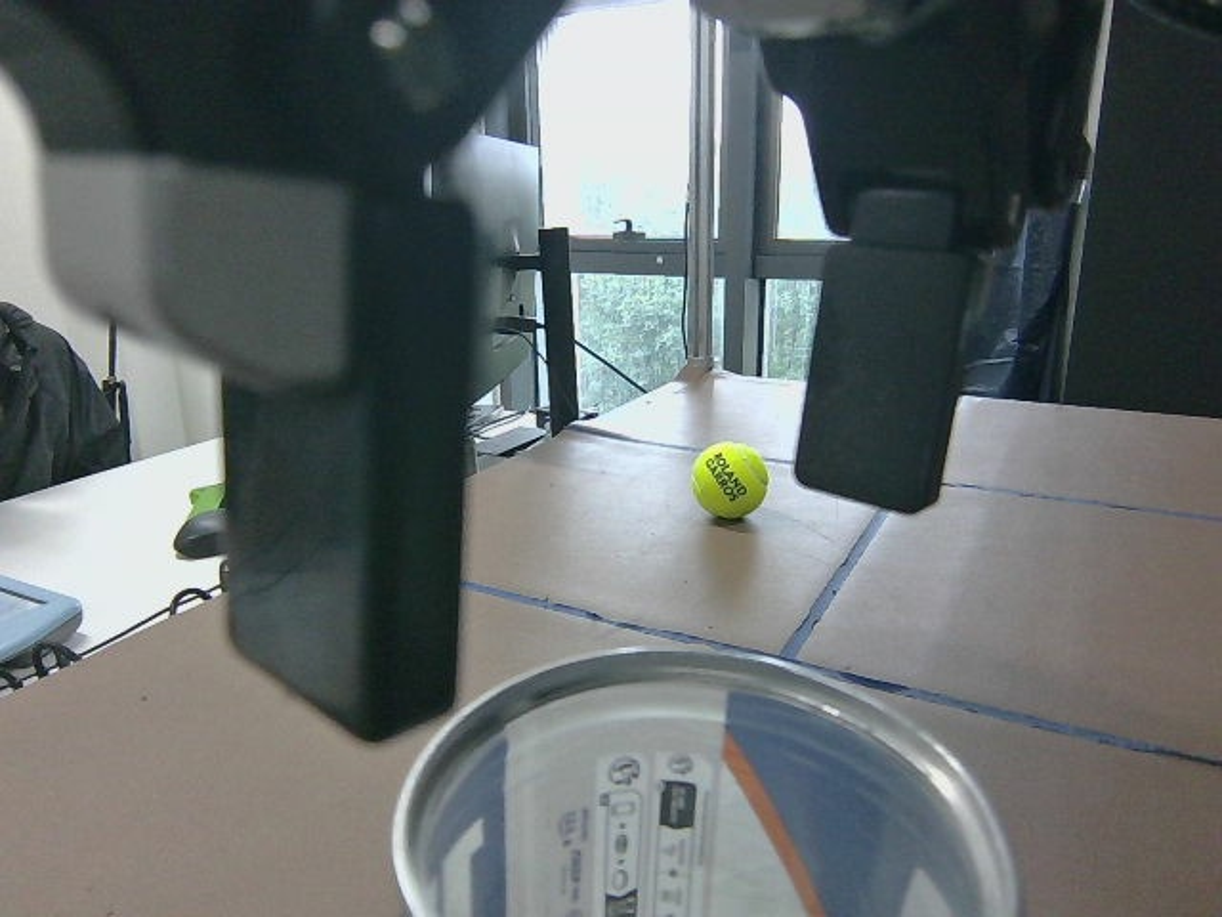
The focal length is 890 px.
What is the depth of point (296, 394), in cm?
10.2
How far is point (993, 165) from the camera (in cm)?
15.8
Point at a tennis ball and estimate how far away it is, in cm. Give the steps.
Pixel: (728, 472)
Opposite edges: (692, 480), (768, 480)
Size in pixels = 768 − 692 = 76 px
True size ≈ 6.6 cm
Distance from the camera = focal length × true size ÷ size in pixels = 890 × 6.6 ÷ 76 = 77.3 cm
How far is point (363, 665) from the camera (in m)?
0.110
